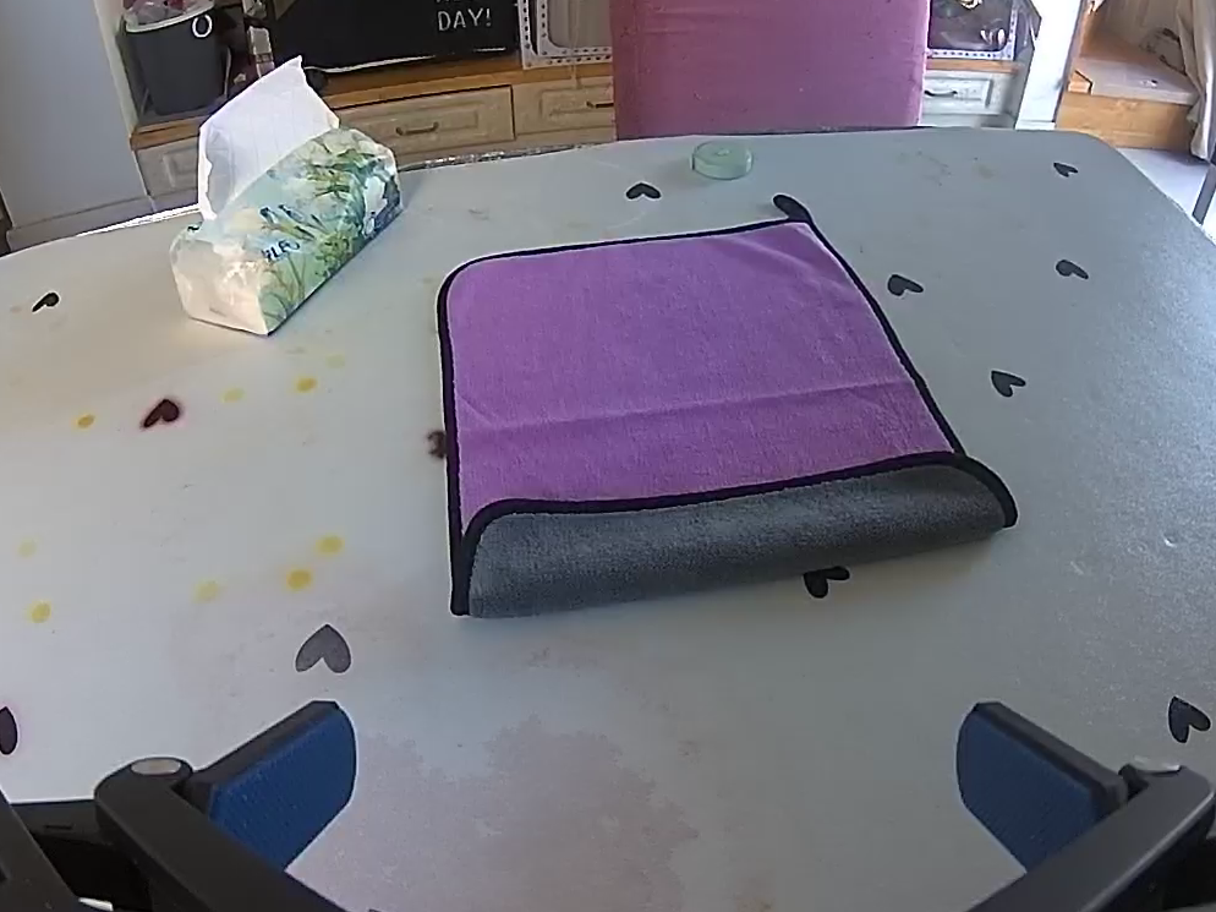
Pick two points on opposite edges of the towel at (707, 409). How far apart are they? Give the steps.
True size ~ 29.9 cm
Endpoints: (443, 431), (928, 391)
Size in pixels = sqrt((928 - 443)**2 + (431 - 391)**2) = 487 px
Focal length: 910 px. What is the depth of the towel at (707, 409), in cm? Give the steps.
Distance from the camera = focal length * true size / size in pixels = 910 * 29.9 / 487 = 55.9 cm
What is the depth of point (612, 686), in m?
0.420
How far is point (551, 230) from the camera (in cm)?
67.3
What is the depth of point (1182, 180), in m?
2.414
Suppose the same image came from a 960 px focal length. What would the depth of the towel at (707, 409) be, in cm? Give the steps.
Distance from the camera = focal length * true size / size in pixels = 960 * 29.9 / 487 = 58.9 cm
